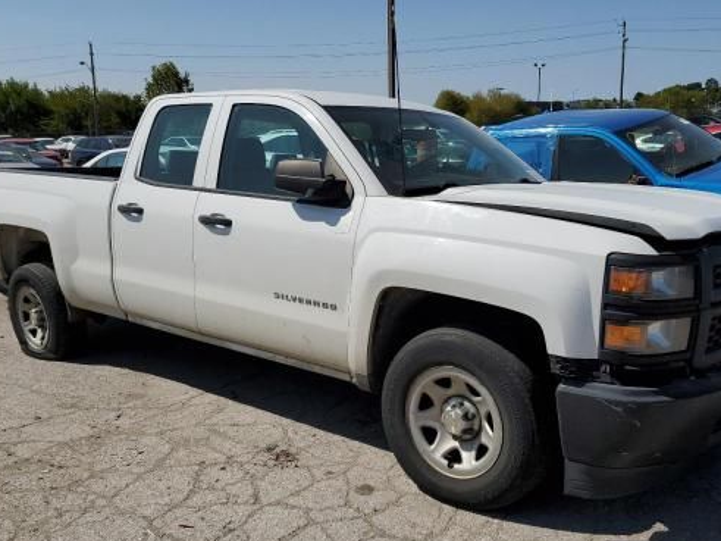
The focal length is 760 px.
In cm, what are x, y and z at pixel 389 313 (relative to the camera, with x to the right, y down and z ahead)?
(14, 21, 360)

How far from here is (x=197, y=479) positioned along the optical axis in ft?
12.3

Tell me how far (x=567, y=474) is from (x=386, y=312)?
1.12 m

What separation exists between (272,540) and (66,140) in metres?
41.6

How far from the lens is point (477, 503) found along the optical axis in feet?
10.7

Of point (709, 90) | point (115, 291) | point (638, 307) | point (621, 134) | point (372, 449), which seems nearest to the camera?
point (638, 307)

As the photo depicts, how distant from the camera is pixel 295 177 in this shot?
3.70 metres

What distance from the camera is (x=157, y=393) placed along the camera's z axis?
16.7ft

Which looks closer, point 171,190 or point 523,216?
point 523,216

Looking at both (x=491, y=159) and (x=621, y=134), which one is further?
(x=621, y=134)

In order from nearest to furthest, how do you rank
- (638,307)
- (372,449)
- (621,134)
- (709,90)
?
(638,307)
(372,449)
(621,134)
(709,90)

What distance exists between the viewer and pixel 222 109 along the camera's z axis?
448cm

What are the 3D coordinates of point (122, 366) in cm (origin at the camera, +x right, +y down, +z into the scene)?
(-178, 72, 569)

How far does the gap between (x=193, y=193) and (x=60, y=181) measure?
1418 millimetres

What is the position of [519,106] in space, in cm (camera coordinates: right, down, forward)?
(1258, -1295, 6015)

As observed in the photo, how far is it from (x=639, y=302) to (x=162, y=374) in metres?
3.72

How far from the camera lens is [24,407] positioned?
4.85m

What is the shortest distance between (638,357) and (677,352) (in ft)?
0.62

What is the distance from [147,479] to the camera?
12.4 ft

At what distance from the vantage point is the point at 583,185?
4.00 meters

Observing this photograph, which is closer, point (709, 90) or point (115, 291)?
point (115, 291)

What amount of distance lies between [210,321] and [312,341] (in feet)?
2.64

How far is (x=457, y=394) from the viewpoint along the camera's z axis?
3341 mm
